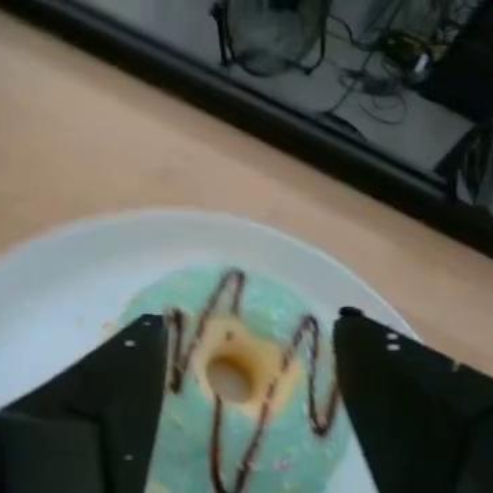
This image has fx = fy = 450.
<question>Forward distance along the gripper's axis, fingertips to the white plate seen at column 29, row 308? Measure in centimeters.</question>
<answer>4.2 cm</answer>
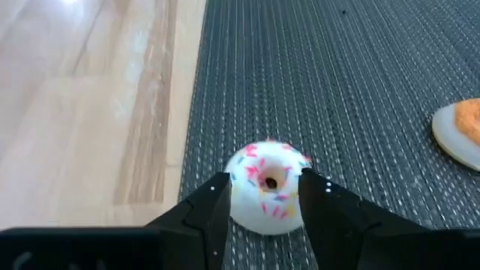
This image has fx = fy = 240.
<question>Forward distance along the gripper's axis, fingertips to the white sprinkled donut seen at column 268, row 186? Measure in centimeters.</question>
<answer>1.1 cm</answer>
